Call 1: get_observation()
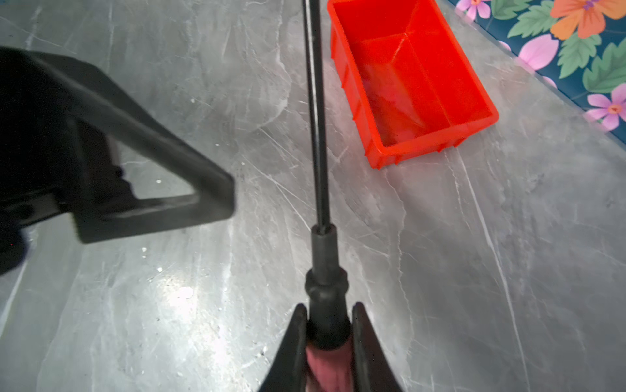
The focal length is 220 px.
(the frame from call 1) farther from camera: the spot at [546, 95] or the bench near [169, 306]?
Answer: The spot at [546, 95]
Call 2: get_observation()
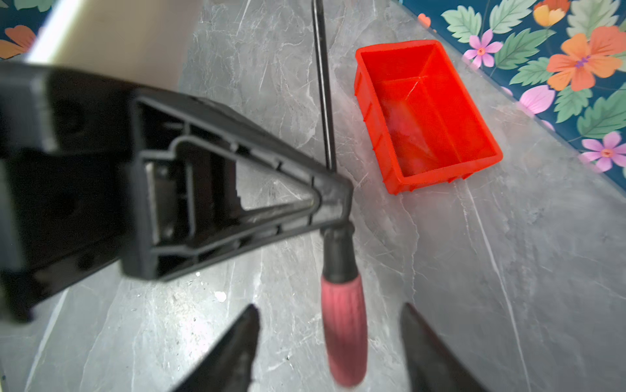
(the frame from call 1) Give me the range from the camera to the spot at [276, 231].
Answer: 241 millimeters
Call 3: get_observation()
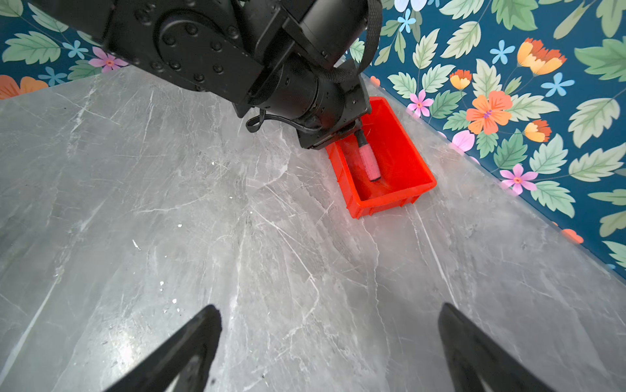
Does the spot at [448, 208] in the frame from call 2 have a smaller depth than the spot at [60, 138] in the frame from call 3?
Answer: Yes
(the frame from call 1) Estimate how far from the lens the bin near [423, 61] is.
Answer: 309 millimeters
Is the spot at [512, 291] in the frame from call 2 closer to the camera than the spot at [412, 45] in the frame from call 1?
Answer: Yes
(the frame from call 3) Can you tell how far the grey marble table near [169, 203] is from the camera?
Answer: 318 millimeters
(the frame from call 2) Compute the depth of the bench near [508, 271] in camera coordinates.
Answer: 273 millimeters
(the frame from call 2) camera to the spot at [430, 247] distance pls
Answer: 278 millimeters
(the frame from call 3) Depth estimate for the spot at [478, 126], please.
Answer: 439 millimeters
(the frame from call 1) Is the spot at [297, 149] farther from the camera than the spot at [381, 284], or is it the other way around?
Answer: The spot at [297, 149]
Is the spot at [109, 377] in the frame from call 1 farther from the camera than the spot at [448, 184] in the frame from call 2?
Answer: No
